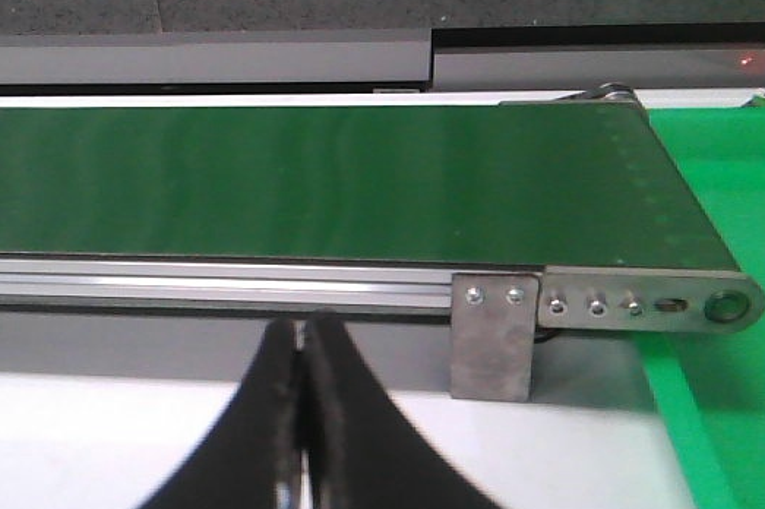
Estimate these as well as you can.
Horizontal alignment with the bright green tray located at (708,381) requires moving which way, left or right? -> right
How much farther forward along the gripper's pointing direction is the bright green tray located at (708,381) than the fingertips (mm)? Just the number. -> 162
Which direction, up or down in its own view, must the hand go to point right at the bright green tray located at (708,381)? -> down
